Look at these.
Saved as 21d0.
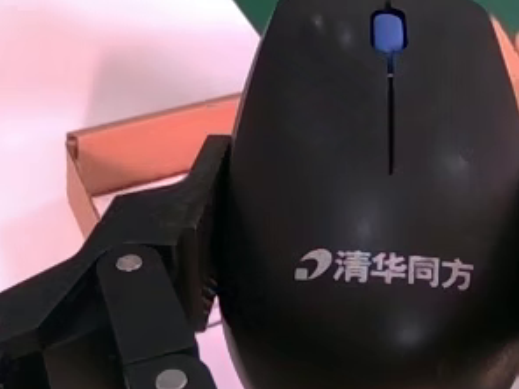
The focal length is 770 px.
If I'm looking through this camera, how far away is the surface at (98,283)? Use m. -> 0.113 m.
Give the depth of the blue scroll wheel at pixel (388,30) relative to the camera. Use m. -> 0.140 m.
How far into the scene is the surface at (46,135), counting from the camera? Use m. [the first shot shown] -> 0.443 m.
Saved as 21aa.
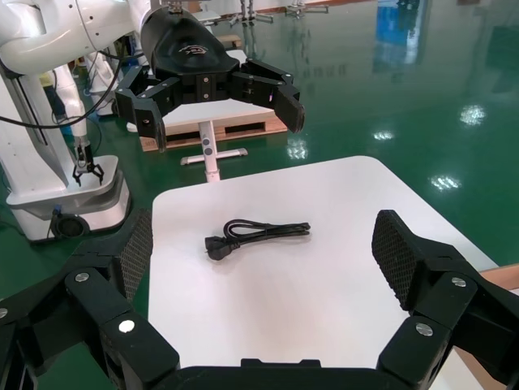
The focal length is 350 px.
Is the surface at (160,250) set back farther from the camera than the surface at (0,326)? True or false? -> True.
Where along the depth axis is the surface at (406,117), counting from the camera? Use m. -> 2.912 m.
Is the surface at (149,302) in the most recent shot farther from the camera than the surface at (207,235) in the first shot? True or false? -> True.
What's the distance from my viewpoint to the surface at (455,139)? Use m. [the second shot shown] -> 2.586 m.
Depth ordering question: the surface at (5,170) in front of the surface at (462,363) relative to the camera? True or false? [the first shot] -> False.
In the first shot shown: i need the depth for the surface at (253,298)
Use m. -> 0.131 m.
